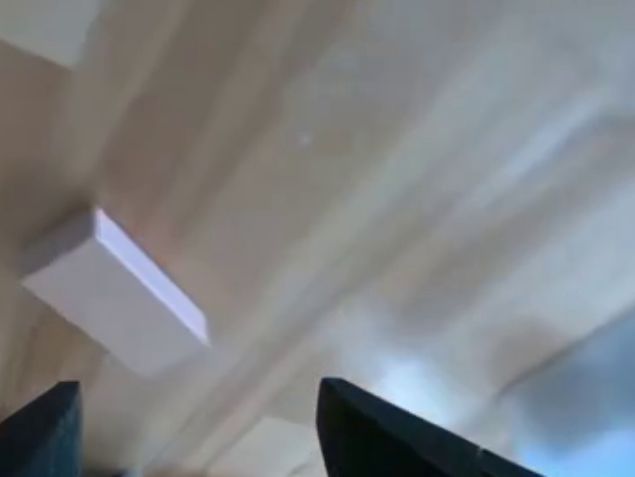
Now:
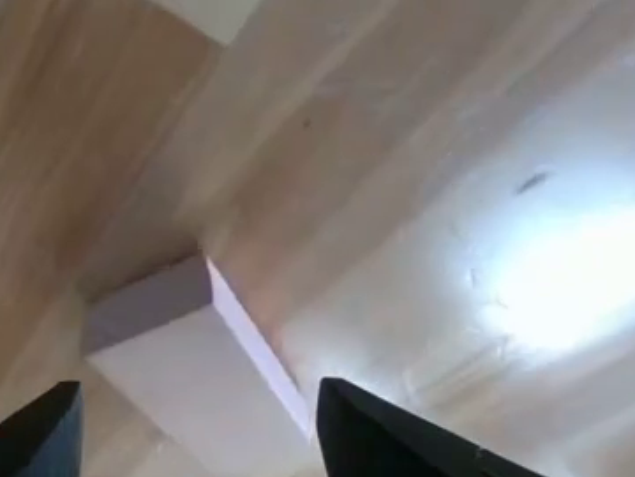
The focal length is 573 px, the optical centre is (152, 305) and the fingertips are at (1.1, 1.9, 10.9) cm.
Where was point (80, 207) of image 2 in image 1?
[2, 181]
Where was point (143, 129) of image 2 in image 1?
[31, 130]
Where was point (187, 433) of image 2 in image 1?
[115, 343]
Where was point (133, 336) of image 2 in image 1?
[47, 265]
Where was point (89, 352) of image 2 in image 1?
[19, 278]
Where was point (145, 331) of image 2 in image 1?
[52, 257]
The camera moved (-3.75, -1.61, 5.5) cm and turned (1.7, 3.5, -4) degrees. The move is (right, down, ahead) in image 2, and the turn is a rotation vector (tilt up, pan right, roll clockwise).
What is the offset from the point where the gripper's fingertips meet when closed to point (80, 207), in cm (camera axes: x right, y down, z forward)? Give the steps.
Match in image 1: (2, 181)
Lens distortion: small
Without the rotation = (2, 181) rotated by (-1.7, -3.5, 4) degrees = (-26, 185)
Parallax in x = -26 - 80 = -106 px
Pixels from centre = -26 - 152 = -178 px
Depth = (focal length × move right - pixels from centre × move ahead) / parallax = (573 × (-3.75) - (-178) × 5.5) / (-106) = (-2148.75 - (-979)) / (-106) = -1169.75 / (-106) = 11.0 cm
Right of the camera = (x - centre x) × depth / focal length = (80 - 152) × 11.0 / 573 = -1.4 cm
Down from the camera = (y - centre y) × depth / focal length = (207 - 305) × 11.0 / 573 = -1.9 cm
Offset = (right, down, depth) - fingertips = (-1.4, -1.9, 11.0) - (1.1, 1.9, 10.9) = (-2.5, -3.8, 0.1) cm
If I closed now, would that point be between the fingertips? no
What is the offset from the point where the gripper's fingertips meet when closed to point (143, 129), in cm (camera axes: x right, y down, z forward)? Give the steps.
Match in image 1: (31, 130)
Lens distortion: small
Without the rotation = (31, 130) rotated by (-1.7, -3.5, 4) degrees = (7, 137)
Parallax in x = 7 - 143 = -136 px
Pixels from centre = 7 - 152 = -145 px
Depth = (focal length × move right - pixels from centre × move ahead) / parallax = (573 × (-3.75) - (-145) × 5.5) / (-136) = (-2148.75 - (-797.5)) / (-136) = -1351.25 / (-136) = 9.9 cm
Right of the camera = (x - centre x) × depth / focal length = (143 - 152) × 9.9 / 573 = -0.2 cm
Down from the camera = (y - centre y) × depth / focal length = (129 - 305) × 9.9 / 573 = -3.0 cm
Offset = (right, down, depth) - fingertips = (-0.2, -3.0, 9.9) - (1.1, 1.9, 10.9) = (-1.3, -4.9, -1.0) cm
If I closed now, would that point be between the fingertips? no
